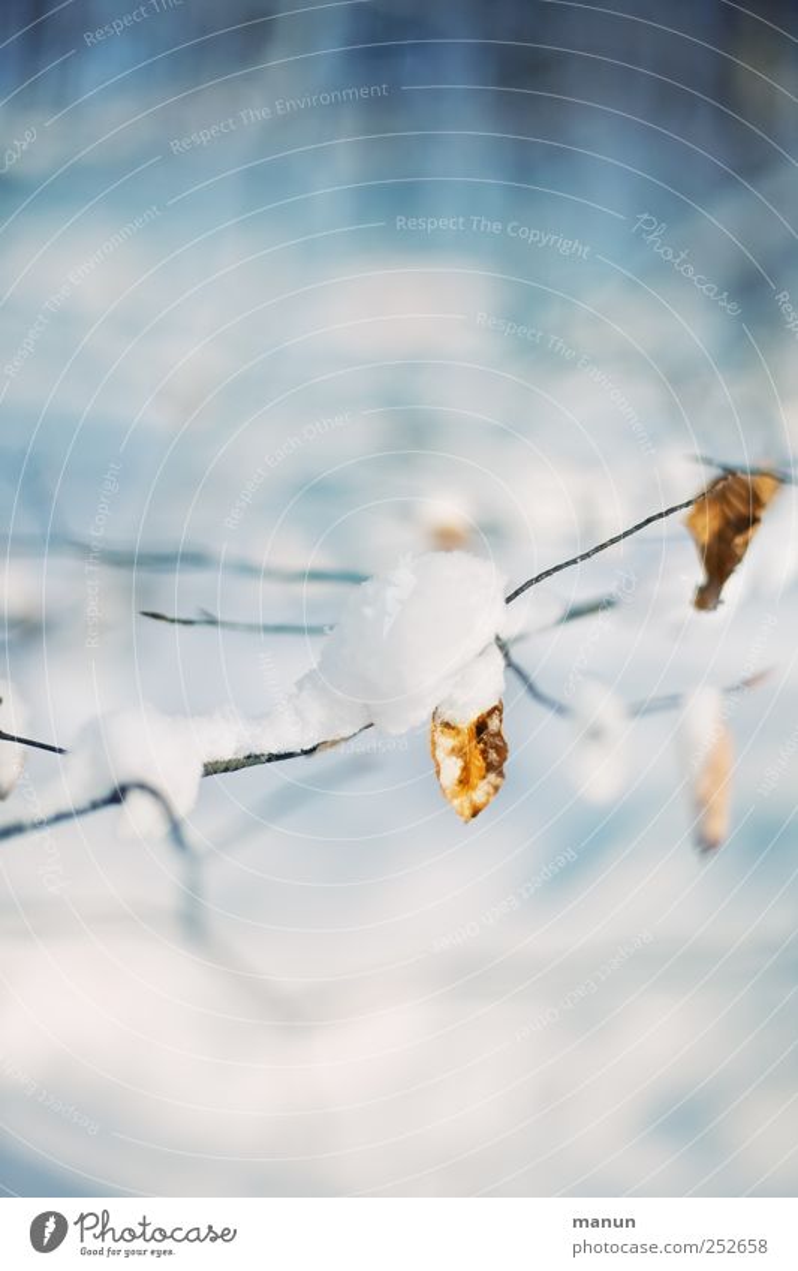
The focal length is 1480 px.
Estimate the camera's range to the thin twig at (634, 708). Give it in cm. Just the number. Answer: 53.2
